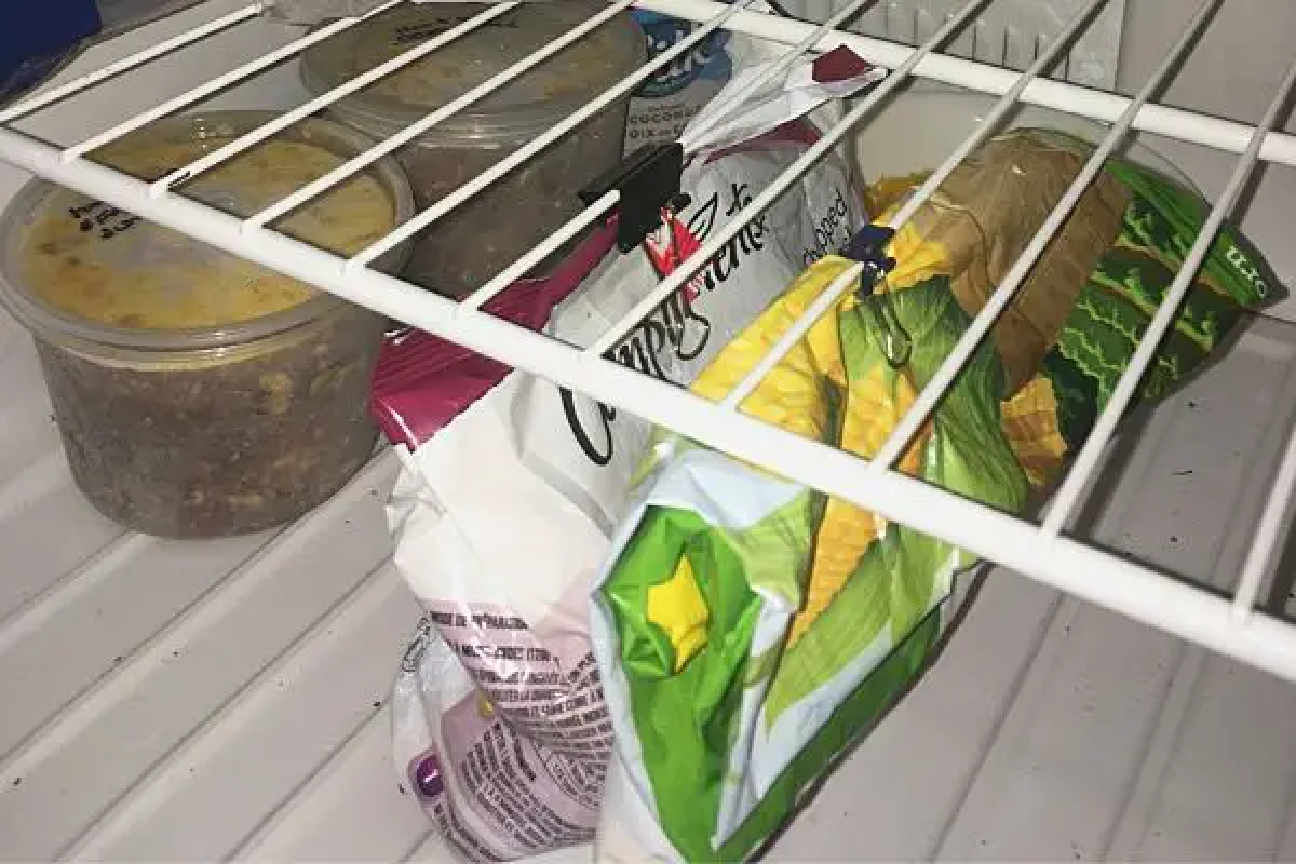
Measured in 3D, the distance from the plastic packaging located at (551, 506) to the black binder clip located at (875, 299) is 0.110 meters.
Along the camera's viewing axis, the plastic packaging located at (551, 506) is 0.628 meters out.
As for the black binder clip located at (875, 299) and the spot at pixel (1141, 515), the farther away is the spot at pixel (1141, 515).
